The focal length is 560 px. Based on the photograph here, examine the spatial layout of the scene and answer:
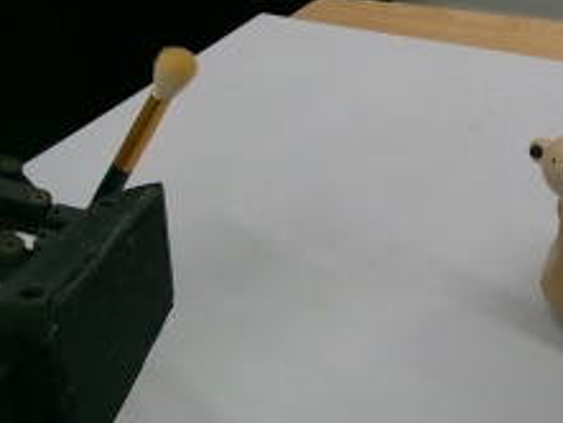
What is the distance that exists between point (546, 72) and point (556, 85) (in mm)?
20

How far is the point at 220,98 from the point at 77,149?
14.1cm

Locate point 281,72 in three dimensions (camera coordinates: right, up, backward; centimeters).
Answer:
(0.1, 13.4, -52.8)

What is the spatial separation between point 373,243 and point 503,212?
0.077m

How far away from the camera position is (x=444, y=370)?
0.829 feet

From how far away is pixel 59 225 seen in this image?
24.0 centimetres

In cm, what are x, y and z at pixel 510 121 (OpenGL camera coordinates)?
(15.8, 6.2, -36.6)

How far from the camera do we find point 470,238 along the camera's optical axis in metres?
0.303

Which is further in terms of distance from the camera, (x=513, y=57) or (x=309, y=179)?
(x=513, y=57)

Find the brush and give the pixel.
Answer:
[141,121]

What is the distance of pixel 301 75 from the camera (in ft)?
1.672

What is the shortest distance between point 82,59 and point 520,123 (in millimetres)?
1018

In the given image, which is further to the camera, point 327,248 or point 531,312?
point 327,248

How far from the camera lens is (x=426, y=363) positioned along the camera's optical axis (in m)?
0.259

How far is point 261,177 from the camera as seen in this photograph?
411 mm

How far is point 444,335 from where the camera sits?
0.871 ft

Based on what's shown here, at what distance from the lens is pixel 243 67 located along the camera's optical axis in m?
0.560

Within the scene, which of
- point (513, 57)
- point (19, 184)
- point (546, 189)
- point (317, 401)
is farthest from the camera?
point (513, 57)
